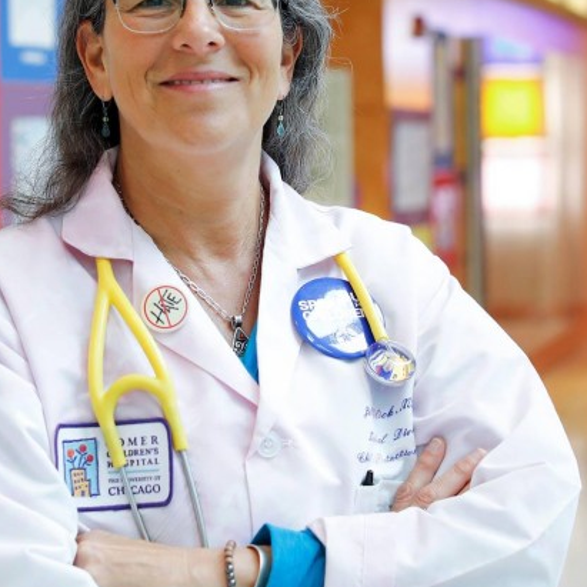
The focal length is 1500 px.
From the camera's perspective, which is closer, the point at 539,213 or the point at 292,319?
the point at 292,319

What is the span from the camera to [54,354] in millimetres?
1885

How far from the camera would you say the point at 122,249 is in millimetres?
1984

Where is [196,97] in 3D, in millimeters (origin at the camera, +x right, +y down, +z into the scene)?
(-123, -248, 1890)

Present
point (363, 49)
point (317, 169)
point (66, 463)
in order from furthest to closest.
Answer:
1. point (363, 49)
2. point (317, 169)
3. point (66, 463)

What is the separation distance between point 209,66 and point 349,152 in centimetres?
658

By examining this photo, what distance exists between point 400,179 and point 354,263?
677 cm

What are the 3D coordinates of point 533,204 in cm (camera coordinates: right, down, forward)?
(207, -77, 1292)

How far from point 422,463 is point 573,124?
13.2 metres

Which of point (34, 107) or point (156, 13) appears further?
point (34, 107)

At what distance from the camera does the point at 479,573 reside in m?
1.90

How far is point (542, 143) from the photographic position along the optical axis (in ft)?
43.6

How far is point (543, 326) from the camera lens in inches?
524

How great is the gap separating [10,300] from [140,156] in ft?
0.93

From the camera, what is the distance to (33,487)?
70.2 inches

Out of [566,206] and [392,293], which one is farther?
[566,206]

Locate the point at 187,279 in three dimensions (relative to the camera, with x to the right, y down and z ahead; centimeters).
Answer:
(-14, -2, 205)

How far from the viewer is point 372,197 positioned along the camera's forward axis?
8.56m

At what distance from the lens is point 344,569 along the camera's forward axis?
1.85 metres

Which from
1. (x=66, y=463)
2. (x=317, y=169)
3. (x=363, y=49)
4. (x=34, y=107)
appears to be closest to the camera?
(x=66, y=463)

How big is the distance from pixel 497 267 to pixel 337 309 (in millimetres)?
9739

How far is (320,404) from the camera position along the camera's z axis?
6.54 ft

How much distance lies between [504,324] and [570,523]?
32.7 ft
